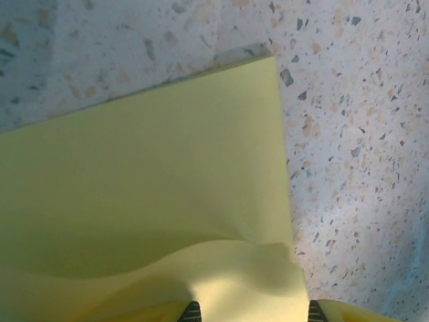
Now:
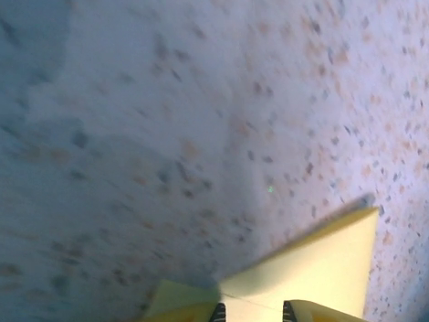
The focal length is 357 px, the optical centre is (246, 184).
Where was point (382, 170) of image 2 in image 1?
[272, 6]
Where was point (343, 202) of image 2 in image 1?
[209, 46]
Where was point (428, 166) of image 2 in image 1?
[355, 20]
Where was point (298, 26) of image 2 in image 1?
out of view
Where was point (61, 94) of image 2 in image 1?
out of view
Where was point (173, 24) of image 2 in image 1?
out of view
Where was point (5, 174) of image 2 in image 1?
out of view
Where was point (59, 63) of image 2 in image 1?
out of view
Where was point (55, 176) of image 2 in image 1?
out of view
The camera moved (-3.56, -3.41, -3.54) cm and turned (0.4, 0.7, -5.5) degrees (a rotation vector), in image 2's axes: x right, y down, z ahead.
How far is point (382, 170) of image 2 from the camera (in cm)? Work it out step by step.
Same point in image 1: (272, 6)
Lens distortion: small
Corrected for the turn = (272, 6) rotated by (-0.4, -0.7, 5.5) degrees = (284, 12)
Disparity in y = 12 - 170 = -158 px
Pixels from centre = 12 - 184 = -172 px
Depth = (focal length × move down - pixels from centre × move ahead) / disparity = (357 × (-3.41) - (-172) × (-3.54)) / (-158) = (-1217.37 - 608.88) / (-158) = -1826.25 / (-158) = 11.6 cm
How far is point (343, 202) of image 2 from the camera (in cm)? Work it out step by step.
Same point in image 1: (209, 46)
Lens distortion: small
Corrected for the turn = (209, 46) rotated by (-0.4, -0.7, 5.5) degrees = (218, 46)
Disparity in y = 46 - 202 = -156 px
Pixels from centre = 46 - 184 = -138 px
Depth = (focal length × move down - pixels from centre × move ahead) / disparity = (357 × (-3.41) - (-138) × (-3.54)) / (-156) = (-1217.37 - 488.52) / (-156) = -1705.89 / (-156) = 10.9 cm
